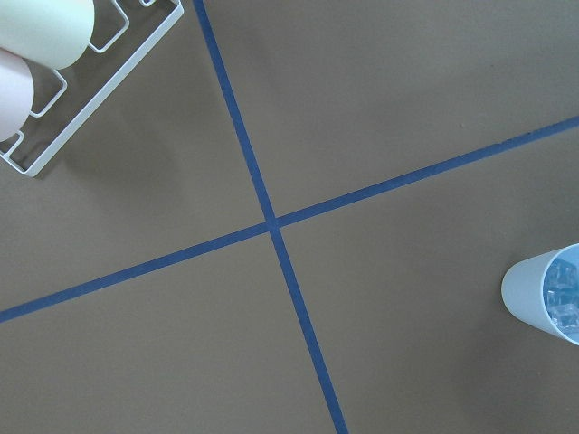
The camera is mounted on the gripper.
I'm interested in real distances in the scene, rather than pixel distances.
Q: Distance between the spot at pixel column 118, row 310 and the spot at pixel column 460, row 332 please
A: roughly 313 millimetres
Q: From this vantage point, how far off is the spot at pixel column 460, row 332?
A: roughly 385 millimetres
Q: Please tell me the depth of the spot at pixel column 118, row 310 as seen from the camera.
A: roughly 385 millimetres
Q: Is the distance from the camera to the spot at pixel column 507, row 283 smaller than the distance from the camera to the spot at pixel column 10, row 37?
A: no
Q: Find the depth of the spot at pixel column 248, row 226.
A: roughly 396 millimetres
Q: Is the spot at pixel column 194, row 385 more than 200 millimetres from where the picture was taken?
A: yes
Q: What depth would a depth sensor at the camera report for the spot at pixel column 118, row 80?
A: roughly 409 millimetres
